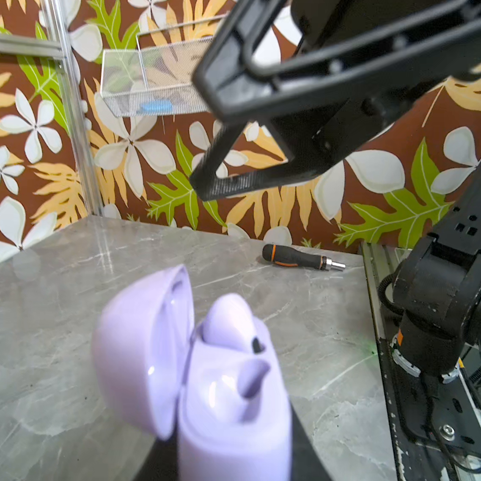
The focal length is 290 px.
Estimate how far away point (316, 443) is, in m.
0.283
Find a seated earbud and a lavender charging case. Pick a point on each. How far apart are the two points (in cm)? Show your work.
Seated earbud: pixel (223, 318), depth ≈ 7.7 cm
Lavender charging case: pixel (172, 380), depth ≈ 6.1 cm
Difference across the image ≈ 1.3 cm
Depth difference = 7.7 - 6.1 = 1.6 cm
Total distance = sqrt(difference across the image^2 + depth difference^2) = sqrt(1.3^2 + 1.6^2) = 2.1 cm
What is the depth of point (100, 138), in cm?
77.1
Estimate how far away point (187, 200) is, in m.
0.748
